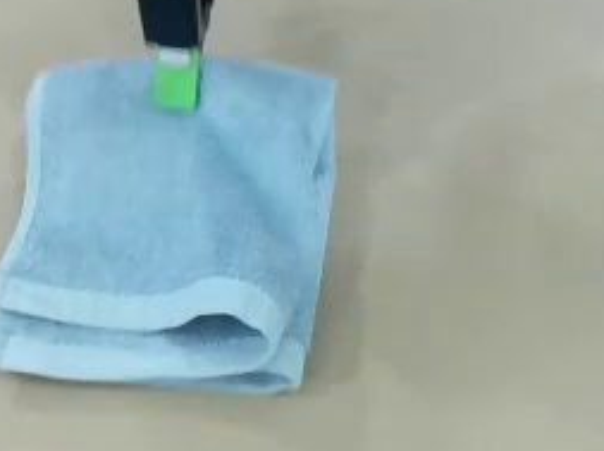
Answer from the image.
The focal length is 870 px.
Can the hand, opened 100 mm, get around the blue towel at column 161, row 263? no
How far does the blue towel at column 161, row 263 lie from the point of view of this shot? approx. 416 mm
